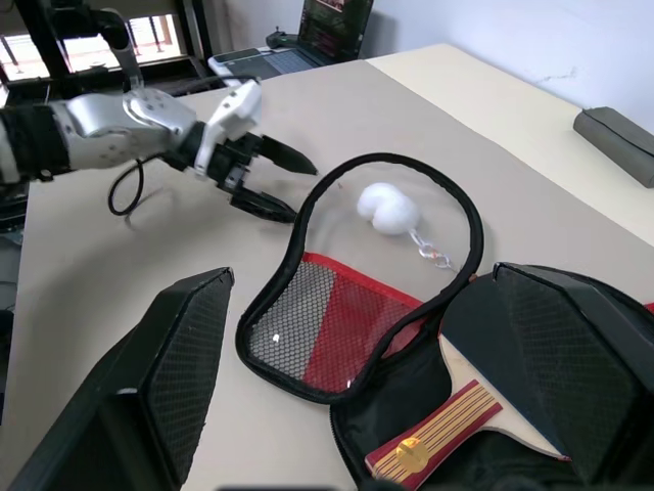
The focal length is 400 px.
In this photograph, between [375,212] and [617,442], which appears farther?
[375,212]

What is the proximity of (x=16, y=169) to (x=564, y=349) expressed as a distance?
1.268 ft

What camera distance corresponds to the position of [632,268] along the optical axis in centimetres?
39.5

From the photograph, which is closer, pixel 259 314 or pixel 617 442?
pixel 617 442

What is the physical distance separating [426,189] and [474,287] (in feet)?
0.528

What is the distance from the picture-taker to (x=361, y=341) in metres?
0.324

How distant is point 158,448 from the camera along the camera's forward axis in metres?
0.064

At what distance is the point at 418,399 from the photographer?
281 mm

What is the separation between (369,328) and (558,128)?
0.497m

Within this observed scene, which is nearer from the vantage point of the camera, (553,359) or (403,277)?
(553,359)

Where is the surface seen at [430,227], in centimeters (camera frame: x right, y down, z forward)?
(11.5, -1.9, 42.7)

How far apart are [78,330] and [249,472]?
7.55 inches

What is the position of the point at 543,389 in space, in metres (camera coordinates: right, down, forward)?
(0.046, 0.030, 0.083)

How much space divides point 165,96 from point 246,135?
87mm

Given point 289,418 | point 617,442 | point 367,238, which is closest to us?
point 617,442

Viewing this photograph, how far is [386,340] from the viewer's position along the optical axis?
0.310 m

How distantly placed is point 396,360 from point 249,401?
0.113 m

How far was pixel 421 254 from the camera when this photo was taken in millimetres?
402

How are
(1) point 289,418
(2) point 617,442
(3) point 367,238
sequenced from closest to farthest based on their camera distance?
(2) point 617,442
(1) point 289,418
(3) point 367,238

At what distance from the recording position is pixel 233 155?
39.6 centimetres

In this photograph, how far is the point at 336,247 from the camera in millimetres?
407

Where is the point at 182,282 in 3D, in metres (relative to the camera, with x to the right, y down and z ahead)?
(-0.031, 0.008, 0.090)

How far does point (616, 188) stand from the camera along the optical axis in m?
0.503
